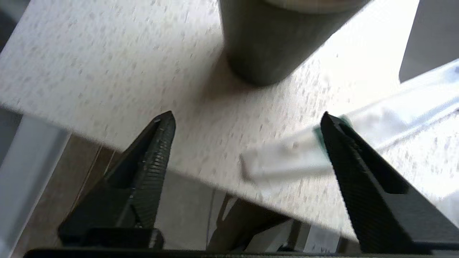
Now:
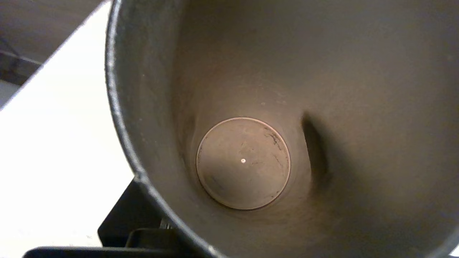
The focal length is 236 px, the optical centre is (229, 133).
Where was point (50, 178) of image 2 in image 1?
[99, 38]
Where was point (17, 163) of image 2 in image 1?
[68, 24]
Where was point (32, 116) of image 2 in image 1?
out of view
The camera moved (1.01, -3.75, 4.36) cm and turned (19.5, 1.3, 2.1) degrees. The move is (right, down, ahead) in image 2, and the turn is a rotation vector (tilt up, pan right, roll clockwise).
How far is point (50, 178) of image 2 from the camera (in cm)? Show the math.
Match in image 1: (99, 38)
Lens distortion: small
Without the rotation = (99, 38) rotated by (-19.5, -1.3, -2.1) degrees = (99, 127)
Disparity in y = 127 - 178 = -51 px
Pixels from centre = 127 - 133 = -6 px
Depth = (focal length × move down - pixels from centre × move ahead) / disparity = (236 × (-3.75) - (-6) × 4.36) / (-51) = (-885 - (-26.16)) / (-51) = -858.84 / (-51) = 16.8 cm
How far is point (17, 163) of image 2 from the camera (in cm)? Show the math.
Match in image 1: (68, 24)
Lens distortion: small
Without the rotation = (68, 24) rotated by (-19.5, -1.3, -2.1) degrees = (72, 116)
Disparity in x = 72 - 17 = 55 px
Pixels from centre = 72 - 229 = -157 px
Depth = (focal length × move right - pixels from centre × move ahead) / disparity = (236 × 1.01 - (-157) × 4.36) / 55 = (238.36 - (-684.52)) / 55 = 922.88 / 55 = 16.8 cm
